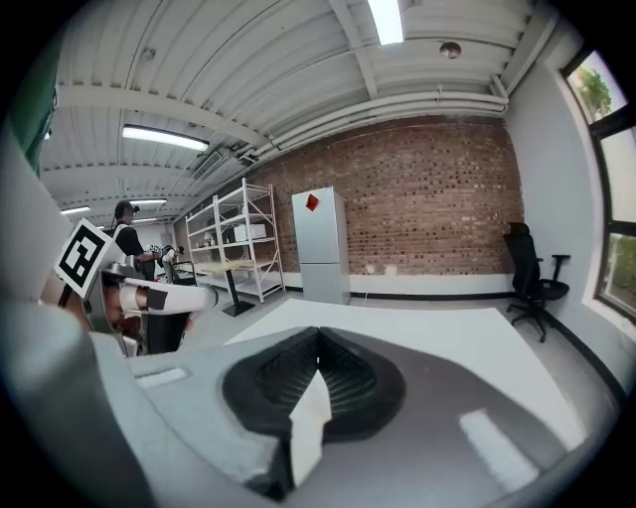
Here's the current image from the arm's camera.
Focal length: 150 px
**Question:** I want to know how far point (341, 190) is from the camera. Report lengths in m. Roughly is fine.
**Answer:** 2.0 m

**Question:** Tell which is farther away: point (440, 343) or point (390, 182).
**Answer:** point (390, 182)

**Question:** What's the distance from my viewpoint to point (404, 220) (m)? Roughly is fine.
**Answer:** 1.7 m

